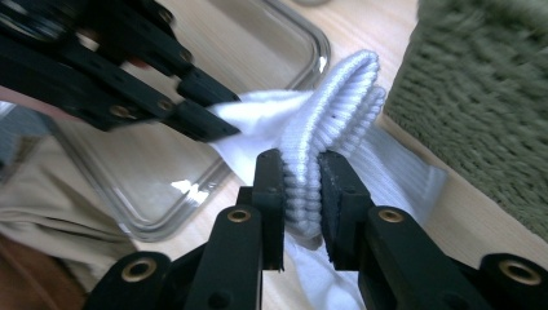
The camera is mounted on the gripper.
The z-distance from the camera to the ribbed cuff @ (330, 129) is 11.0 cm.
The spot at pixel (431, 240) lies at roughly 6.1 cm from the camera.
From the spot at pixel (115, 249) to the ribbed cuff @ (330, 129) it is 21.9 cm.
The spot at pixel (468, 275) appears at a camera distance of 6.1 cm.
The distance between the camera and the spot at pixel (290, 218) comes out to 9.4 cm.
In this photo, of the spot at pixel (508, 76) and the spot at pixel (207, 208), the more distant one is the spot at pixel (207, 208).
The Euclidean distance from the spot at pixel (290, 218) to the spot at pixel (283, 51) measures 15.4 cm.
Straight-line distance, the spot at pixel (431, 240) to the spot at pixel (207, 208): 16.1 cm.
